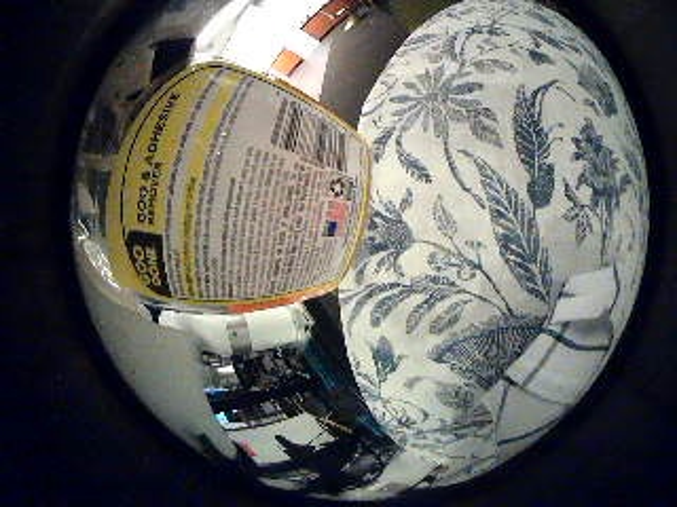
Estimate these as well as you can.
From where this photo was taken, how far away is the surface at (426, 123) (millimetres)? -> ~135 mm
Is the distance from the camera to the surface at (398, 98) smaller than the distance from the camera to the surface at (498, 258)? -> No
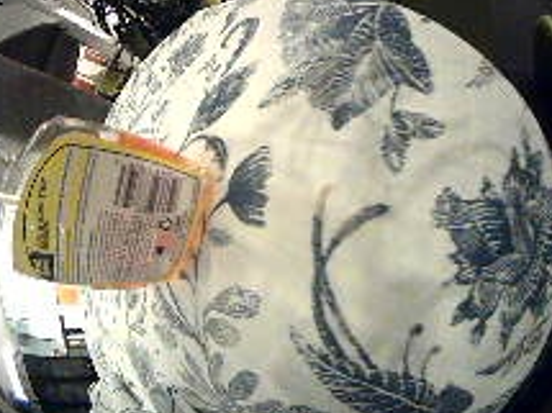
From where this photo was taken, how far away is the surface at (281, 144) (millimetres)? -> ~91 mm
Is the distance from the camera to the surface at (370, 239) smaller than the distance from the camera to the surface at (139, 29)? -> Yes
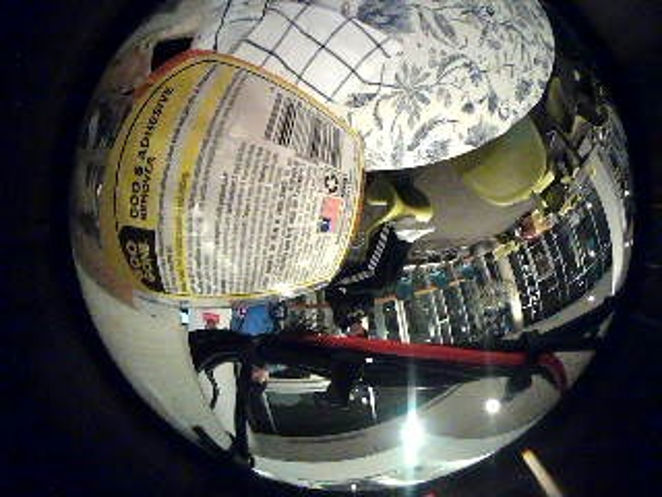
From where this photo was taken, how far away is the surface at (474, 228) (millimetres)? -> ~3063 mm
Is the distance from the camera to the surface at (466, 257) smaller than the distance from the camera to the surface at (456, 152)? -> No
